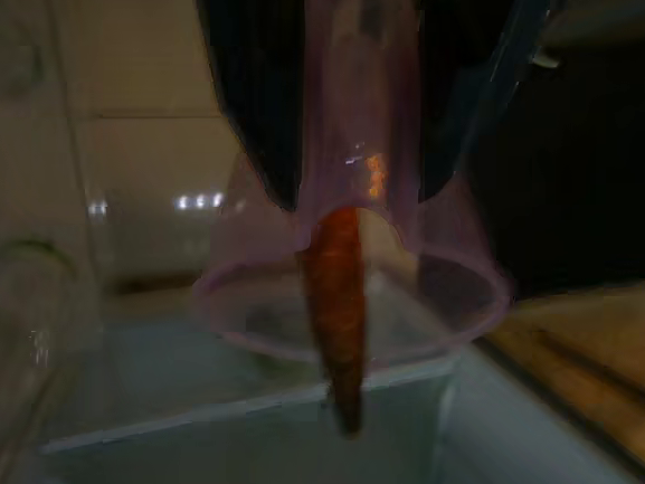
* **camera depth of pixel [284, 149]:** 79 mm
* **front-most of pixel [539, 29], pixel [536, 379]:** Pixel [539, 29]
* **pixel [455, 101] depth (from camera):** 74 mm
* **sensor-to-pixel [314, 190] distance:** 91 mm
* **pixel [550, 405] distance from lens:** 451 mm
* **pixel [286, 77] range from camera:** 70 mm
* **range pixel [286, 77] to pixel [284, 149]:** 13 mm
